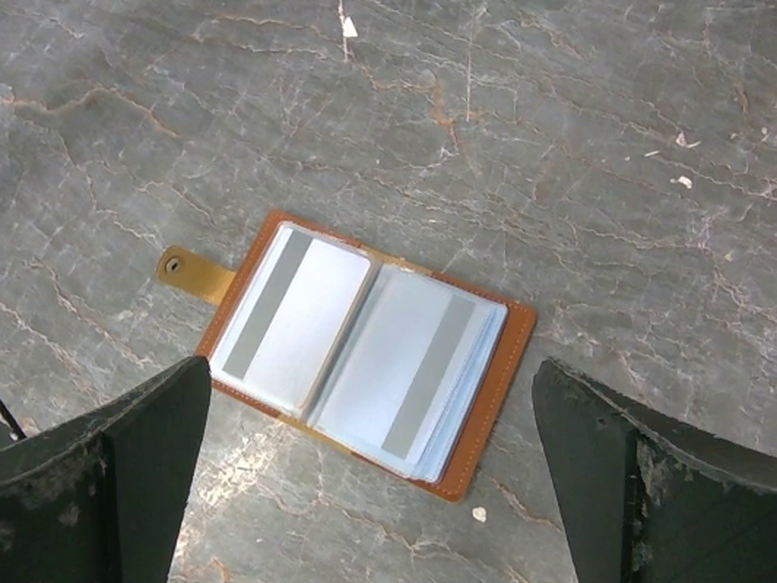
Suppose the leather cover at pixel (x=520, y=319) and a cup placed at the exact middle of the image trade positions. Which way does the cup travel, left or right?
right
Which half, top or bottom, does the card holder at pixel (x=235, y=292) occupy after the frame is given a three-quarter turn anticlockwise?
top
